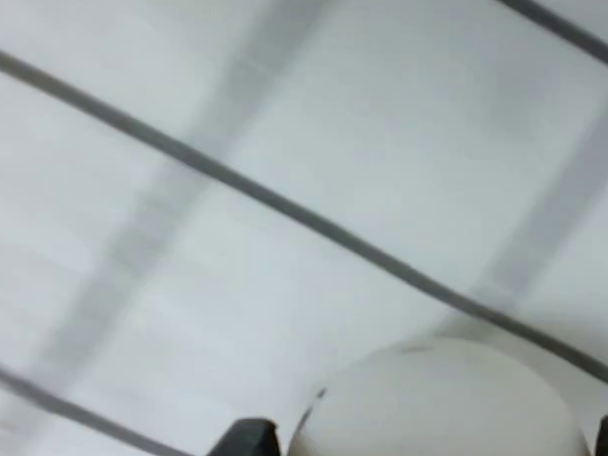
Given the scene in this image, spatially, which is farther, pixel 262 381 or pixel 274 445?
pixel 262 381

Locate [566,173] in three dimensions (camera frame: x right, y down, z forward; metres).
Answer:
(0.036, -0.008, 0.122)

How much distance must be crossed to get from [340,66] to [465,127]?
0.062 ft

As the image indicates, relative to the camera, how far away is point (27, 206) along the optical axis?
12.6 centimetres

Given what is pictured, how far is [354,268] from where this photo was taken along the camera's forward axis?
4.98 inches

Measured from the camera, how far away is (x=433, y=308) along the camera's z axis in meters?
0.13

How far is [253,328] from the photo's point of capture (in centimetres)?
12.9

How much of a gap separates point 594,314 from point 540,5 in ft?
0.15

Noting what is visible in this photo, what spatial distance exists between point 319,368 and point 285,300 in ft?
0.04

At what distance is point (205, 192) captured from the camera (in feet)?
0.41

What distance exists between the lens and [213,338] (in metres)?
0.13

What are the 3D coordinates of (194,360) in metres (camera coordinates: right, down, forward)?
(-0.015, 0.019, 0.130)

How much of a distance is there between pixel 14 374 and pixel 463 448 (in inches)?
2.53

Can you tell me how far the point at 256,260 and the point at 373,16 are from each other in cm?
3.7

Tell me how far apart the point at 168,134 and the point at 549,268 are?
0.06 m

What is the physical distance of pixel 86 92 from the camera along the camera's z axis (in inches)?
4.84

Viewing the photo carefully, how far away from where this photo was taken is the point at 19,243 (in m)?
0.13

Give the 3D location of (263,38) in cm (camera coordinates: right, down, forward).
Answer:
(-0.5, -2.5, 12.0)

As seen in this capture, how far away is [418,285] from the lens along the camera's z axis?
127 mm
